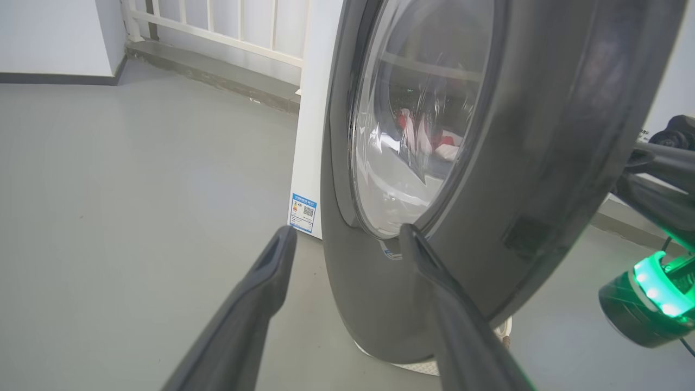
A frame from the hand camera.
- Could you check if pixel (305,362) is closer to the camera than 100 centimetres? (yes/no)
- yes
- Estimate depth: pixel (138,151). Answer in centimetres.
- approximately 89.9 centimetres
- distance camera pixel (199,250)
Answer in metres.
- approximately 0.647 metres
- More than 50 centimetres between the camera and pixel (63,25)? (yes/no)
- yes
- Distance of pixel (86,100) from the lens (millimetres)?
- approximately 1107 millimetres
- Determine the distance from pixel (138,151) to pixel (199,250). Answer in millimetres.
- approximately 539 millimetres
